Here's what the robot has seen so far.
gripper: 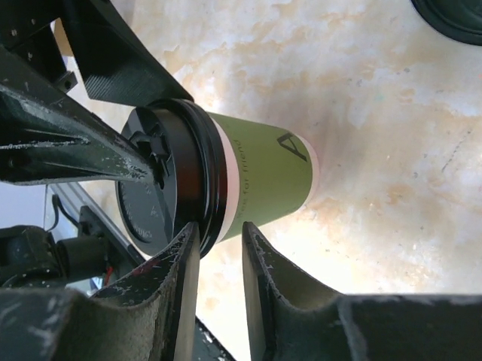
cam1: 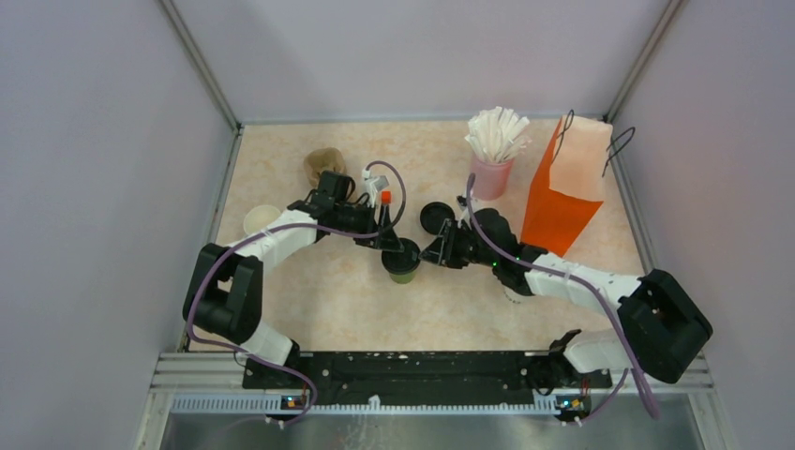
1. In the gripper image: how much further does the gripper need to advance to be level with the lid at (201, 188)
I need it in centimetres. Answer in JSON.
{"value_cm": 1.2}
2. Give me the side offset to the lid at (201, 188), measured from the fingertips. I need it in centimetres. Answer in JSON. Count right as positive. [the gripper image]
{"right_cm": -0.9}
